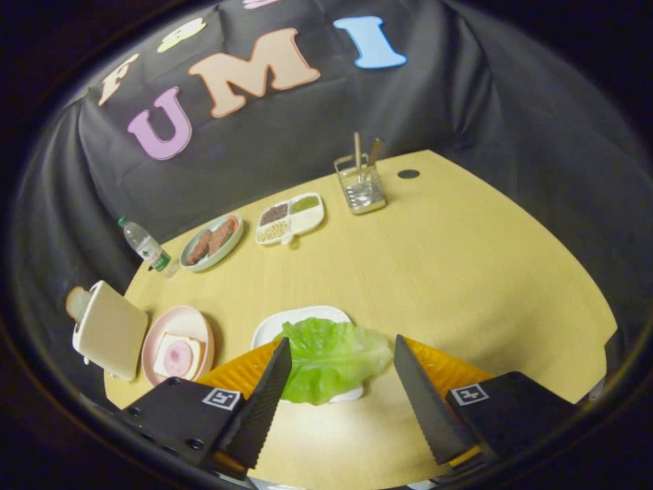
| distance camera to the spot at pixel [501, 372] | 12.8 cm |
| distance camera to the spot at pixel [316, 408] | 17.6 cm |
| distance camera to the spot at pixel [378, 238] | 37.2 cm |
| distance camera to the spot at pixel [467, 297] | 22.0 cm |
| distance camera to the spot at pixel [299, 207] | 52.7 cm |
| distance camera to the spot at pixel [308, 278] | 35.2 cm |
